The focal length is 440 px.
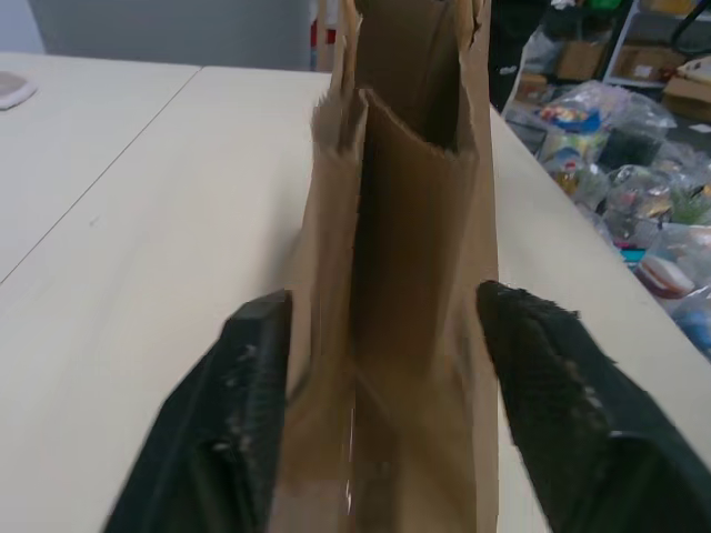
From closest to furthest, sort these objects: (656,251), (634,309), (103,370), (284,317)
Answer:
(284,317), (103,370), (634,309), (656,251)

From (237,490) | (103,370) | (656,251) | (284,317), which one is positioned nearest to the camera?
(237,490)

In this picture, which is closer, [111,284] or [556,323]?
[556,323]

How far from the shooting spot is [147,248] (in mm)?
267

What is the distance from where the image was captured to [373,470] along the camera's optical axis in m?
0.15

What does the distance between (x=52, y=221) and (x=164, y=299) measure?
0.11m

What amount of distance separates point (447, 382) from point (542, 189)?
0.32 m

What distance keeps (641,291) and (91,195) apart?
1.250ft

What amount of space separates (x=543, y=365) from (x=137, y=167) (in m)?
0.36

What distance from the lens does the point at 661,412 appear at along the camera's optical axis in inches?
2.43

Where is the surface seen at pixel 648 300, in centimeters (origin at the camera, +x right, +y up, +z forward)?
(18.9, -2.0, 27.8)

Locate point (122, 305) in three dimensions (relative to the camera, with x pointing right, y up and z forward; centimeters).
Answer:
(-12.0, -1.9, 22.8)

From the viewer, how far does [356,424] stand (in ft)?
0.50

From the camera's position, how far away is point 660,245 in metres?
1.09

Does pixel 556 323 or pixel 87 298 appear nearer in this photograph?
pixel 556 323

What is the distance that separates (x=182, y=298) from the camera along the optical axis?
0.24 meters

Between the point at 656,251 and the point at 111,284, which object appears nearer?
the point at 111,284

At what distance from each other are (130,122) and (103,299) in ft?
0.85

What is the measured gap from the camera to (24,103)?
436 mm

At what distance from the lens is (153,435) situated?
6.2cm

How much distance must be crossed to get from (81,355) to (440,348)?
17.2cm

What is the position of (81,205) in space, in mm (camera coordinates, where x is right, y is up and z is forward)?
(-185, 43, 298)

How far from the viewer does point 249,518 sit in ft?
0.21
